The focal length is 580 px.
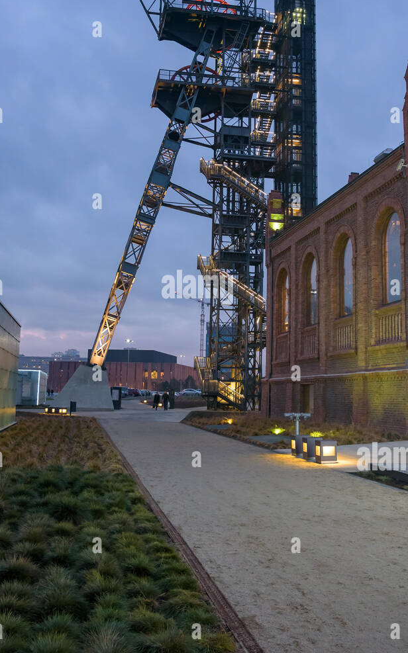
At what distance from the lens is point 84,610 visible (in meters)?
4.34

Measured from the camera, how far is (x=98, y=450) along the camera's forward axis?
14942 mm

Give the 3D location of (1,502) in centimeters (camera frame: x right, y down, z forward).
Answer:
(-266, 232, 757)

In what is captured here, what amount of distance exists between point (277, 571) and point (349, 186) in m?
19.9

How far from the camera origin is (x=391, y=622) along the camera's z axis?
4364 millimetres

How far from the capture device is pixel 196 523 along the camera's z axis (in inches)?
295

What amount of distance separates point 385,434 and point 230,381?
24.9 metres

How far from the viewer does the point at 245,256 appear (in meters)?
43.8

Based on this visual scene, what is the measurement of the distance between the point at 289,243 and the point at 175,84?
20648mm

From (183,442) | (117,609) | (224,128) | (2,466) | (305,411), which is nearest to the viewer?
(117,609)

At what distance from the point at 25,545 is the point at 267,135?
47854 millimetres

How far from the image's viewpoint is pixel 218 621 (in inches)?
170

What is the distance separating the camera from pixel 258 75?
50.6 meters

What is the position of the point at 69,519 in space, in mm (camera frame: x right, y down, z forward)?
(-1679, 2407, 7177)

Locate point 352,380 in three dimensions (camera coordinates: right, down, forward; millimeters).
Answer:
(5653, 2046, 22084)

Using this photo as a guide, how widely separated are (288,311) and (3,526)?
25.2 metres

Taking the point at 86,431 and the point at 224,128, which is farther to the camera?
the point at 224,128

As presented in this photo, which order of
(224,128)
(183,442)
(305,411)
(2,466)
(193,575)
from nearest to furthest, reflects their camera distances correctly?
(193,575)
(2,466)
(183,442)
(305,411)
(224,128)

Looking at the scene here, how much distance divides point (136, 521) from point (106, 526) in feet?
1.59

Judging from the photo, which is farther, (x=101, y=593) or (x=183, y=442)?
(x=183, y=442)

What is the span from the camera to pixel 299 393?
2807 cm

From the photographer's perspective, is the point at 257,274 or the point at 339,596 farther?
the point at 257,274

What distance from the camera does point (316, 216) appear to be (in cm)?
2664
